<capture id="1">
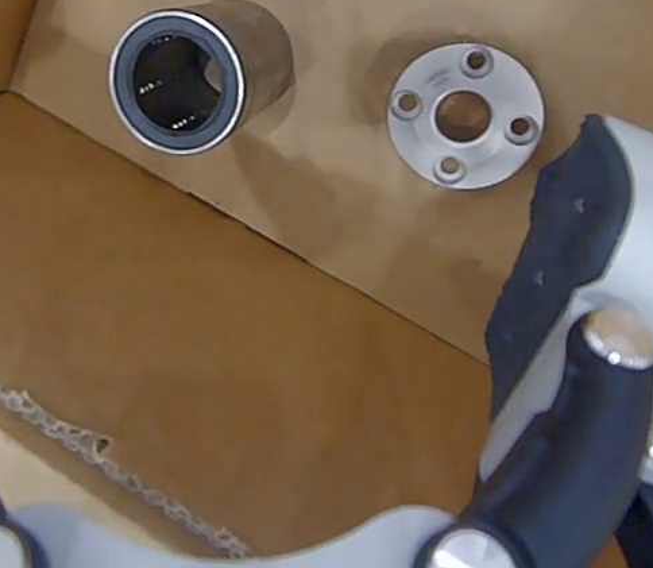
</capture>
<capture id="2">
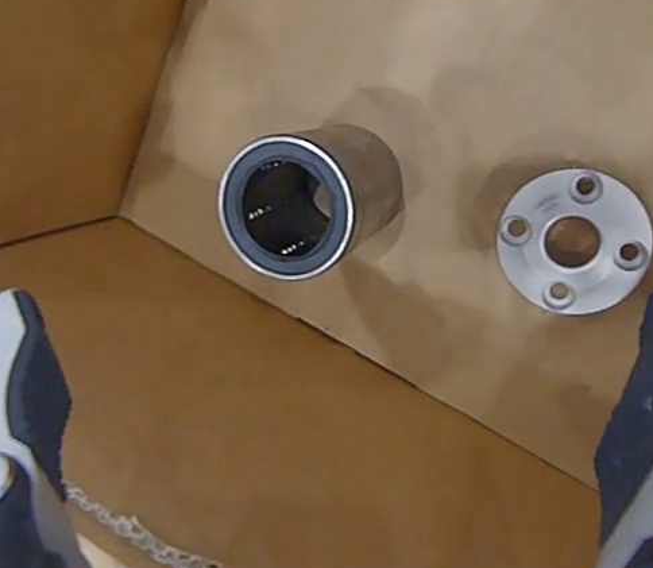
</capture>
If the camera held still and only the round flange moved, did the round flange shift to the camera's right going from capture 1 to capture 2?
Yes.
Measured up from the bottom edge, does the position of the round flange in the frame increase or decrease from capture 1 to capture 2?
Decrease.
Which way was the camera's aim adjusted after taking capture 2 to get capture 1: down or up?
Down.
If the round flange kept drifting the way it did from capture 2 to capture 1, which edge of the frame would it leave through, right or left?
Left.
